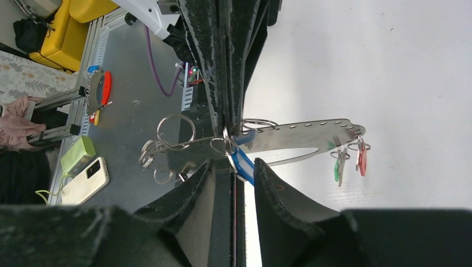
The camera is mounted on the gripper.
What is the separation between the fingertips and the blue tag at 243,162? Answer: 7 millimeters
